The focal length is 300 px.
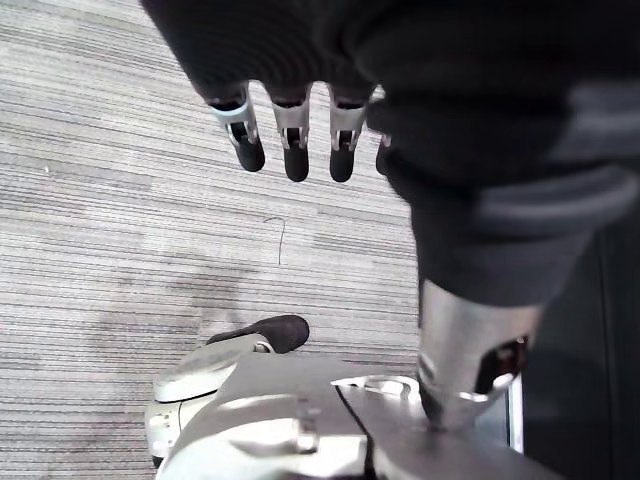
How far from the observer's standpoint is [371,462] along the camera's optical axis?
92mm

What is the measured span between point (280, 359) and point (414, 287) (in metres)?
0.497

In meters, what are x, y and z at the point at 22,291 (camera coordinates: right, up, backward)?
(-0.488, -0.068, -0.478)

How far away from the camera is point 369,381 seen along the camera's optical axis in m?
0.157

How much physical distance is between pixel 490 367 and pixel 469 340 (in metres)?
0.011

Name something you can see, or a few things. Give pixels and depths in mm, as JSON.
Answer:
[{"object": "floor", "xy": [121, 200], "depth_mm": 540}]

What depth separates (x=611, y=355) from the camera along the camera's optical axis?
0.588m

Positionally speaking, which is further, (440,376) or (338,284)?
(338,284)

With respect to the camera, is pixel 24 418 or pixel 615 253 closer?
pixel 24 418

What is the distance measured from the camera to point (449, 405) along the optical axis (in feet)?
0.306

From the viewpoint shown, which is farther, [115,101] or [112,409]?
[115,101]

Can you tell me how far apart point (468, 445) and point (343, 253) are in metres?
0.544

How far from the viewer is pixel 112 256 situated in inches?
20.53

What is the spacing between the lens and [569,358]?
569mm

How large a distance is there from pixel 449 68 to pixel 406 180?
2.3 cm

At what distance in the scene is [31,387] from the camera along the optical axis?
46.1 cm

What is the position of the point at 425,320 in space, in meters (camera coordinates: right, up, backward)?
(0.027, -0.020, -0.083)

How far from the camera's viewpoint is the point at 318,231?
63.3 centimetres
